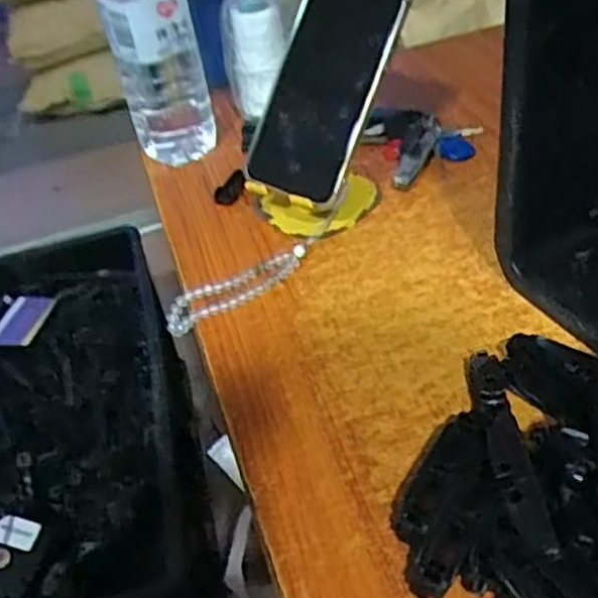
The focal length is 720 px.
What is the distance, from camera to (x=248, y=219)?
589 millimetres

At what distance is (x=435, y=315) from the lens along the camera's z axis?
1.560 feet

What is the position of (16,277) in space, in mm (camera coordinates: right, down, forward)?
(-427, -32, 1113)

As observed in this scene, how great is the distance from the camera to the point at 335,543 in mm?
366

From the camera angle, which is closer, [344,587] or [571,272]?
[344,587]

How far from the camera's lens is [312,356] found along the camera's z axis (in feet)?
1.511

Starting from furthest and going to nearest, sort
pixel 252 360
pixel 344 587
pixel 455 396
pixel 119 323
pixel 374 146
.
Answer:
pixel 119 323, pixel 374 146, pixel 252 360, pixel 455 396, pixel 344 587

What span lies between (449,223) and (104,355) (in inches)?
22.88

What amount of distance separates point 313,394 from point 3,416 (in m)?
0.629

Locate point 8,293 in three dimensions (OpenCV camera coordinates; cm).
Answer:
(-43.7, -0.8, 111.0)

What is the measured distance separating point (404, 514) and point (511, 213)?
7.99 inches

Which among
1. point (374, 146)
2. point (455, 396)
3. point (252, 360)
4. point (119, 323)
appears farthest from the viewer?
point (119, 323)

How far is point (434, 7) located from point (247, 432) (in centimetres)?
78.2

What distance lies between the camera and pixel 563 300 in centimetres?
46.0

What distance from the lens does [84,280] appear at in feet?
3.600

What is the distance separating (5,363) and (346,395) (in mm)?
700

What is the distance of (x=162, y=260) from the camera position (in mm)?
1522

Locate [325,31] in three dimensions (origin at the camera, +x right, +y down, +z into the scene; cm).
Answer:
(2.0, -20.0, 53.4)

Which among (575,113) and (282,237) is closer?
(575,113)

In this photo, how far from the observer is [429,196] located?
0.570 meters

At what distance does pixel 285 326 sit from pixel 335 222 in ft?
0.359

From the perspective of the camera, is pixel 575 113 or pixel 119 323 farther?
pixel 119 323

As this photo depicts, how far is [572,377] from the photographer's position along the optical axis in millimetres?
388
